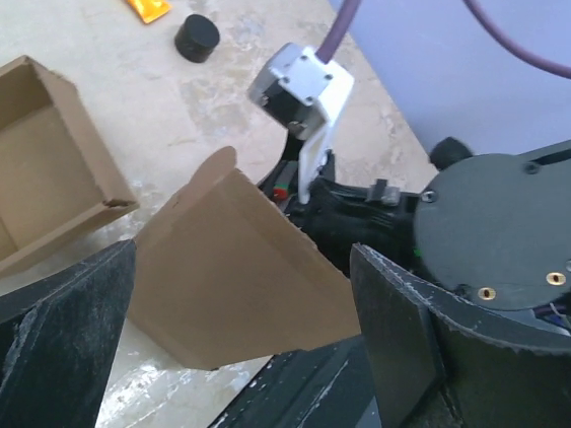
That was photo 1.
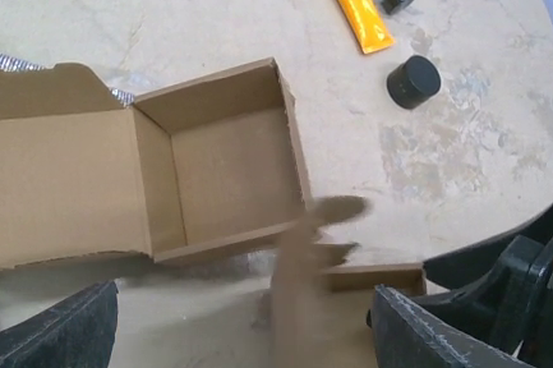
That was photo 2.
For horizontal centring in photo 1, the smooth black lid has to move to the right.
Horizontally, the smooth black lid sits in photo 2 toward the right.
